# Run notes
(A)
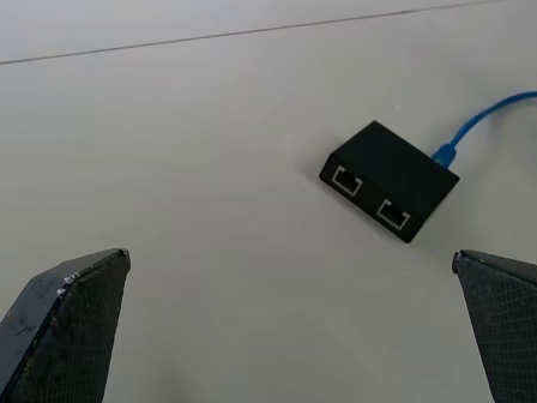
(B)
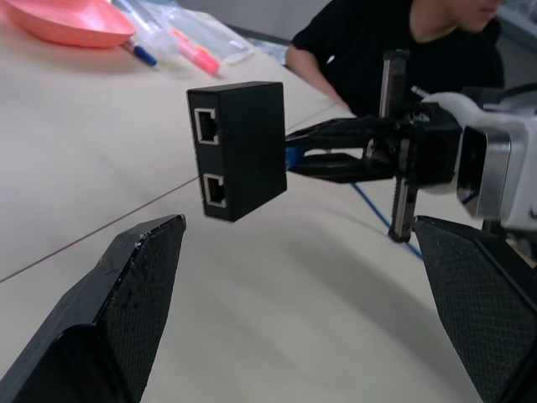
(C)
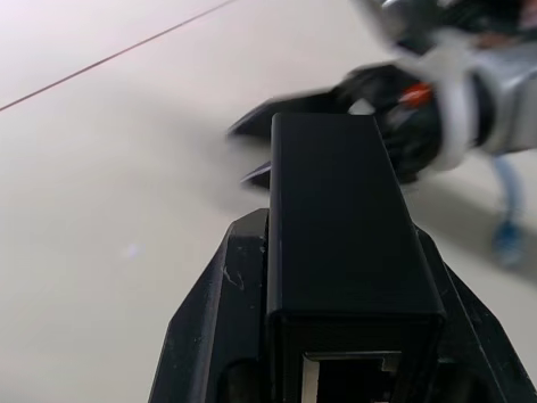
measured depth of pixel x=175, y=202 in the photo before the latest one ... 255 mm
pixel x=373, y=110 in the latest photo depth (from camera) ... 222 mm
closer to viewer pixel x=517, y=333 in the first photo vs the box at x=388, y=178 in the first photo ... pixel x=517, y=333 in the first photo
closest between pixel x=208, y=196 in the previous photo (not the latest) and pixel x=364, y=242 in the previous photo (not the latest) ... pixel x=208, y=196 in the previous photo (not the latest)
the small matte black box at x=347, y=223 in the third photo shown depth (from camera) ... 67 mm
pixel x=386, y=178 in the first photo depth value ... 227 mm
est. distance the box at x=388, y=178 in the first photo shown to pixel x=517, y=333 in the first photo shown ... 154 mm
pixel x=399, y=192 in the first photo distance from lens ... 222 mm
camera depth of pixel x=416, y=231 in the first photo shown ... 221 mm
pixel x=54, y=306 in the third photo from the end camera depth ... 66 mm
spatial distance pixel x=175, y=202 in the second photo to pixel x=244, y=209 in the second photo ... 121 mm
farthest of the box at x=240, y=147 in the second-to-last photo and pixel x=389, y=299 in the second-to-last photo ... pixel x=389, y=299 in the second-to-last photo
